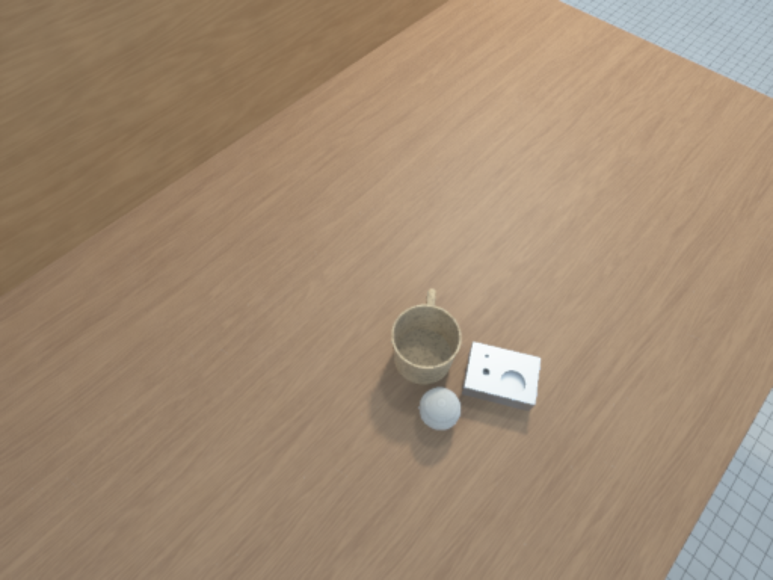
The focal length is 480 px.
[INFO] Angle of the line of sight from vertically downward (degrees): 29
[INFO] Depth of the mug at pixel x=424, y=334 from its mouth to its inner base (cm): 5.2
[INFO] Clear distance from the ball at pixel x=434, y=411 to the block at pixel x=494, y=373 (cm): 1.3
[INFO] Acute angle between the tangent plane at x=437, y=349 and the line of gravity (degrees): 90
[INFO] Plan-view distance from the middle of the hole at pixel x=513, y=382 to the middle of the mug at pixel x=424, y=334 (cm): 10.0
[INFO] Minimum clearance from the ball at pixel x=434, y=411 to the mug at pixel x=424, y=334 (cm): 1.2
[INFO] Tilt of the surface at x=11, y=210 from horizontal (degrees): 90
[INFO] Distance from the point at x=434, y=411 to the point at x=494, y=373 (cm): 8.2
